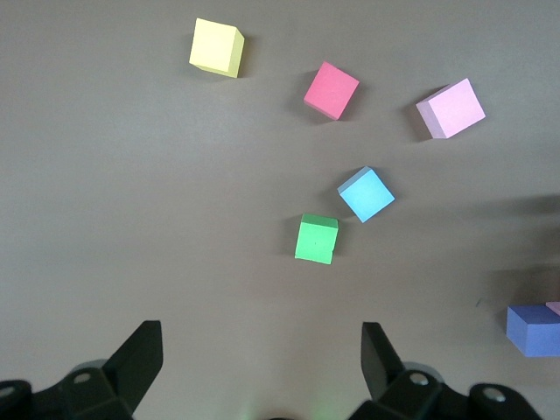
Is the pink foam cube at pixel 329,94 past the 67cm mark from the gripper's fingertips when measured in a straight line?
(A) Yes
(B) No
B
Are the robot's fingers to the right of the green cube at pixel 318,229?
(A) Yes
(B) No
B
Relative to the light blue block at pixel 364,192, where is the pink foam cube at pixel 329,94 along the camera's left/right, up/down and forward/back axes?
(A) left: 5.7cm, down: 14.2cm, back: 2.7cm
(B) right: 5.7cm, down: 14.2cm, back: 2.7cm
(C) left: 5.7cm, up: 14.2cm, back: 2.7cm
(D) right: 5.7cm, up: 14.2cm, back: 2.7cm
C
Does a forward move of 20cm leave the gripper's fingertips short of the green cube at pixel 318,229?
(A) No
(B) Yes
B
